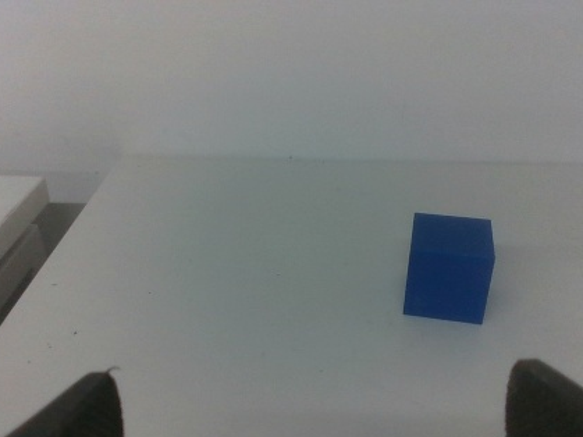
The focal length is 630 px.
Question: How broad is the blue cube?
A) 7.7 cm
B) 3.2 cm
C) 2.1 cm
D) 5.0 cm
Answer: D)

